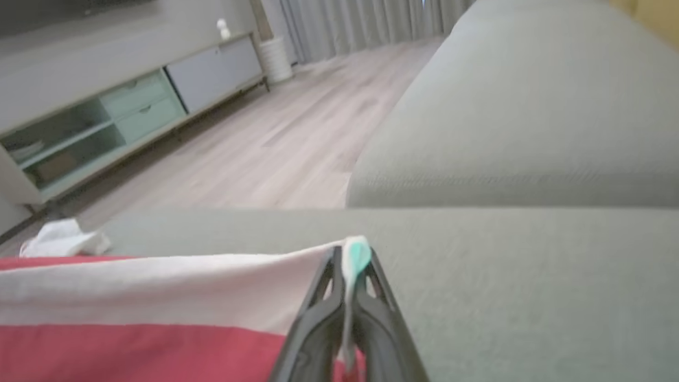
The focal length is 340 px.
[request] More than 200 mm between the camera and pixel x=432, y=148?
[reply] Yes.
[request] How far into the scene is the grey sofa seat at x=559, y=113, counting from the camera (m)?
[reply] 0.475 m.
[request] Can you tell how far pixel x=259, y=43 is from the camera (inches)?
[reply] 123.1 in.
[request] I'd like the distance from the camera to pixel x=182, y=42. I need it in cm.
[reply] 271.1 cm.
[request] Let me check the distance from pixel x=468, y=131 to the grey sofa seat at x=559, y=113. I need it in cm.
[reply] 12.1 cm.
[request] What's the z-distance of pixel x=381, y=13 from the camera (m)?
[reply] 3.382 m.
